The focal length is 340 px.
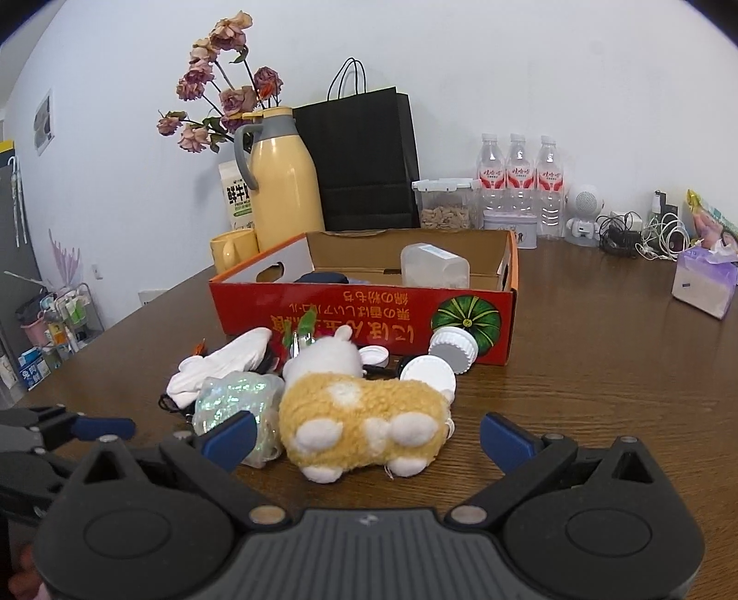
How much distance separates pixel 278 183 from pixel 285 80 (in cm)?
38.7

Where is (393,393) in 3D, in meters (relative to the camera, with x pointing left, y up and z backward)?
(-0.013, -0.033, -0.188)

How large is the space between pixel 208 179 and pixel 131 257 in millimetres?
611

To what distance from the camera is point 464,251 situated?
1.518ft

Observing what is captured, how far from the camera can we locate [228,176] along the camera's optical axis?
66.2 centimetres

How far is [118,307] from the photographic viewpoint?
137.3cm

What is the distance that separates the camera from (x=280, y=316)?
13.53 inches

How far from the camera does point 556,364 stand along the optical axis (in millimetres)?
272

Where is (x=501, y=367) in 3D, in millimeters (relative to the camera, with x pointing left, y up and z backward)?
(-114, -30, -282)

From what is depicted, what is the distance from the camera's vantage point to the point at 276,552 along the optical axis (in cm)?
4.5

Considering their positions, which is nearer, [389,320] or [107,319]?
[389,320]

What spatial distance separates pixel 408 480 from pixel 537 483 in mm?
143

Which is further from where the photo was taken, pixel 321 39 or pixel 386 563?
pixel 321 39

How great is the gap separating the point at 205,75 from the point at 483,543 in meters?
0.795

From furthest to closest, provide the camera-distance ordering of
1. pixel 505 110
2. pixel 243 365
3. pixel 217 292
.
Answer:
pixel 505 110 > pixel 217 292 > pixel 243 365

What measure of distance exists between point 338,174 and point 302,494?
0.641 meters

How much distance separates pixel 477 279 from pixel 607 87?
0.574m

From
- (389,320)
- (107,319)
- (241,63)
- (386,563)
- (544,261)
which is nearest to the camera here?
(386,563)

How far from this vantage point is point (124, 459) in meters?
0.064

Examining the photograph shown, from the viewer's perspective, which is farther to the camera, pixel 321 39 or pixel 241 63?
pixel 241 63

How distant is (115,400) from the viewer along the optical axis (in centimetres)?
29.6

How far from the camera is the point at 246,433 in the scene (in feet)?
0.385

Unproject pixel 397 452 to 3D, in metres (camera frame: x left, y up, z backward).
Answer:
(-0.015, -0.065, -0.179)
